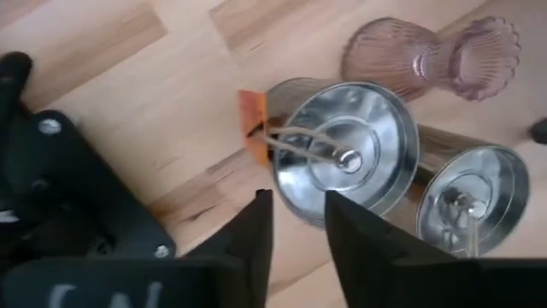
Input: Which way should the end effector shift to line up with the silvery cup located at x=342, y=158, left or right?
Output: I'm going with right.
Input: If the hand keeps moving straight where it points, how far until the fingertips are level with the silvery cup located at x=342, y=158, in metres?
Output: Roughly 0.031 m.
